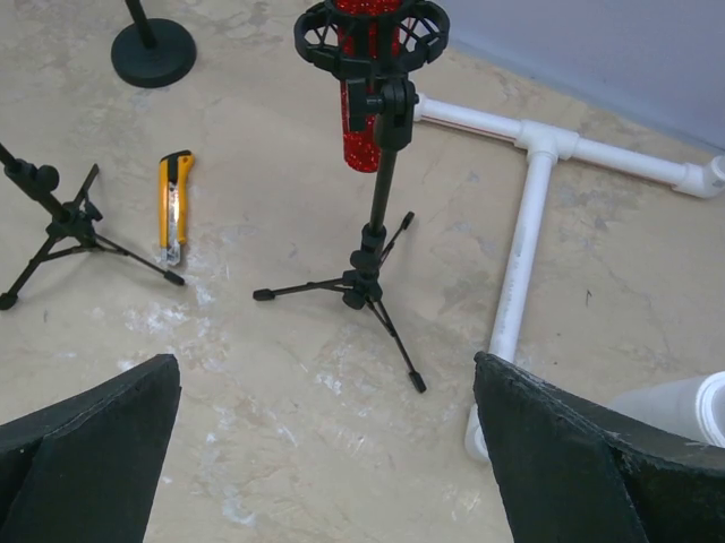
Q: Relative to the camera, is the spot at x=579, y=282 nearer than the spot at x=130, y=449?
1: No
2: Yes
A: 1
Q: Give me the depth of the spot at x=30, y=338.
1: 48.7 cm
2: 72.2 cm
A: 1
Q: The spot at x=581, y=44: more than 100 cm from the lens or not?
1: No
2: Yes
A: 1
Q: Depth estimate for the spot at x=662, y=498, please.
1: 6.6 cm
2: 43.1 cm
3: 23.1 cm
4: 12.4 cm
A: 1
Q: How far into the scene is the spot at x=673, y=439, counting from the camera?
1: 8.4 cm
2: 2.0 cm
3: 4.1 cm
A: 1
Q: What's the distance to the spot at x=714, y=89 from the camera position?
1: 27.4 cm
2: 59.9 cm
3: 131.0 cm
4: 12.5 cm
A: 2
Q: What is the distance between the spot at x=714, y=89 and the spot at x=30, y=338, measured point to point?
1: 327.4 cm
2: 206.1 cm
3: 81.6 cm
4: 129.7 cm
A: 3
